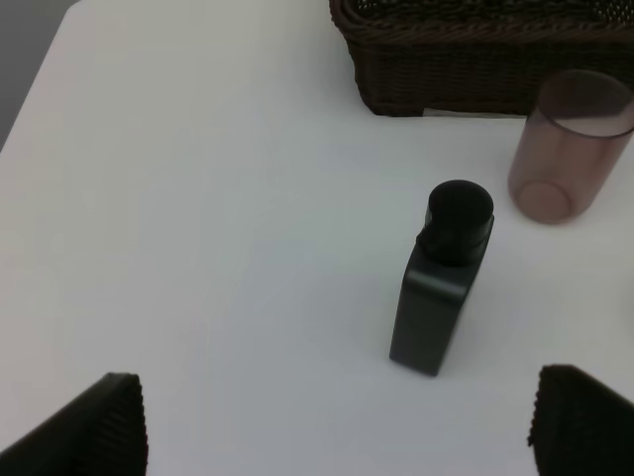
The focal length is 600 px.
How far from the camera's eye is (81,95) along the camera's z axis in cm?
52.3

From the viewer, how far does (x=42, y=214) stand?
0.45 m

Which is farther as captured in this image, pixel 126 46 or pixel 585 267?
pixel 126 46

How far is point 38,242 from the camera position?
17.18 inches

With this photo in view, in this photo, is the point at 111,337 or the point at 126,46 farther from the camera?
the point at 126,46

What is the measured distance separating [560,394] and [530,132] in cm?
32.2

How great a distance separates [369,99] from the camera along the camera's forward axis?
0.50 m

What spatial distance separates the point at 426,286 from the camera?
0.30m

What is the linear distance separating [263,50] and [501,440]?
1.287 feet

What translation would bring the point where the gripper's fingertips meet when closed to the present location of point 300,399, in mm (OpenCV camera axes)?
(-17, 67, 248)

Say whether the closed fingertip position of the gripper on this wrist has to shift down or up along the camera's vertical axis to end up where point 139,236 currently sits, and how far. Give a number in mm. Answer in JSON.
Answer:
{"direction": "up", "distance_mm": 34}

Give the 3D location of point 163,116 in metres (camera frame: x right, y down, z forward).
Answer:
(-0.134, -0.106, 0.510)

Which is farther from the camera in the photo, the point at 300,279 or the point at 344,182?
the point at 344,182

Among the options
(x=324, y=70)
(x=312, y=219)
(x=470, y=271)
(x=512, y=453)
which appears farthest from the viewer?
(x=324, y=70)

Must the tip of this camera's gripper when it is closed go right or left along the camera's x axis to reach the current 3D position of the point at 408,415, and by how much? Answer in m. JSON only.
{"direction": "right", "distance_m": 0.049}

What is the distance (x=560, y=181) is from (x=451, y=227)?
0.519ft

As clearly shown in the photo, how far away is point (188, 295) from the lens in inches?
16.27

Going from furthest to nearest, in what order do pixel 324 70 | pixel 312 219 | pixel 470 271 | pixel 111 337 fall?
1. pixel 324 70
2. pixel 312 219
3. pixel 111 337
4. pixel 470 271

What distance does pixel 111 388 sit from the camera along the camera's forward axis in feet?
0.36

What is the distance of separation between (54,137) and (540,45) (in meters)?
0.38

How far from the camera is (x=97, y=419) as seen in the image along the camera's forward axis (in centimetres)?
10.1

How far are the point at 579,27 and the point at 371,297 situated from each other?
0.765 ft

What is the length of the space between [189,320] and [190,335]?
0.01 metres

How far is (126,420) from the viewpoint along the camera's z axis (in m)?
0.11

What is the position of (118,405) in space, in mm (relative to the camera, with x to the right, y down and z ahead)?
(-36, 29, 108)

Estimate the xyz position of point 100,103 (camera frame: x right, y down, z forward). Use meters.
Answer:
(-0.190, -0.118, 0.518)

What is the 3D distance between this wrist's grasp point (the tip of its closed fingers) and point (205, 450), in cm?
25.8
